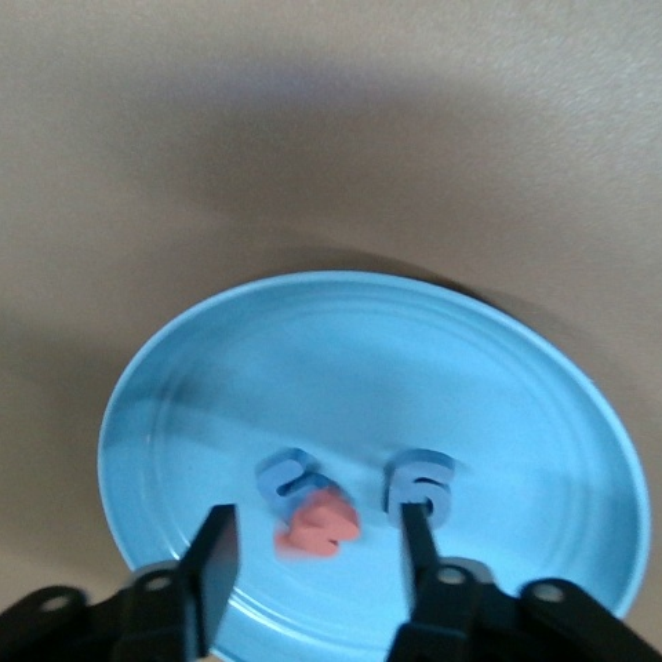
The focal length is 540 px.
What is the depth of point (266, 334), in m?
0.187
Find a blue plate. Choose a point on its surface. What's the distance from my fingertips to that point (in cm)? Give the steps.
Where the fingertips would meet: at (318, 527), depth ~ 16.4 cm
Blue plate: at (355, 368), depth ~ 18.9 cm
Forward = object depth - fingertip depth = 18.9 - 16.4 = 2.5 cm
Right of the fingertips ~ 1.1 cm
Down from the fingertips ~ -4.7 cm
Total distance = sqrt(forward**2 + right**2 + down**2) = sqrt(2.5**2 + 1.1**2 + (-4.7)**2) = 5.4 cm
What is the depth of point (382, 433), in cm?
19.8
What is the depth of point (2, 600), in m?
0.287
